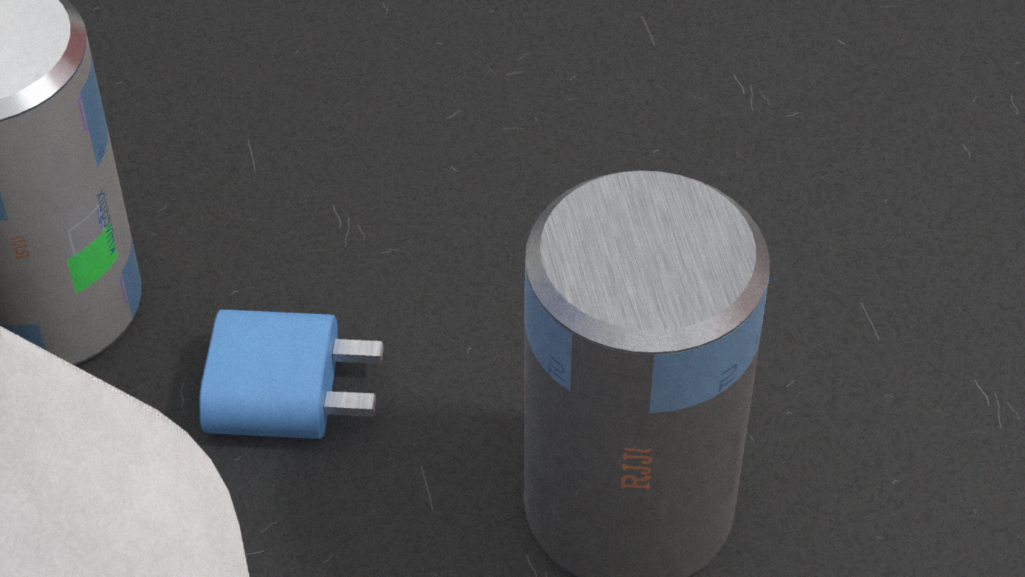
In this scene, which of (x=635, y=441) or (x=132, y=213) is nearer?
(x=635, y=441)

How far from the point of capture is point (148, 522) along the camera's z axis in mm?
306

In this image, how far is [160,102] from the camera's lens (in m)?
0.74

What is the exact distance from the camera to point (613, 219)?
1.738ft

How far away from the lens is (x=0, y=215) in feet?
1.93

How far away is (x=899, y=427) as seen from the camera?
635 millimetres

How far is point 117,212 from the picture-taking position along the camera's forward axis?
0.63 m

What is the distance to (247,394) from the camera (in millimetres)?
619

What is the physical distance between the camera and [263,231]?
69.4 cm

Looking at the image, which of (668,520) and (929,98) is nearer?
(668,520)

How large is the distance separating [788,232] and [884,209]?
37 mm

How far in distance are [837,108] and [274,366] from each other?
9.66 inches

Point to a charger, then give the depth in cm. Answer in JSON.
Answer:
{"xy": [279, 374], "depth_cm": 62.4}

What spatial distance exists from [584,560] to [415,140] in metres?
0.20

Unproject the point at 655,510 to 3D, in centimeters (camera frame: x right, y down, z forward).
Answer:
(4.1, 6.4, 55.9)

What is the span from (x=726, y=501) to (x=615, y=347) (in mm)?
96

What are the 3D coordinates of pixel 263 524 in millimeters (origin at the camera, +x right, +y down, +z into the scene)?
(-78, 74, 611)

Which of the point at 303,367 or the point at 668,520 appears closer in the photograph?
the point at 668,520
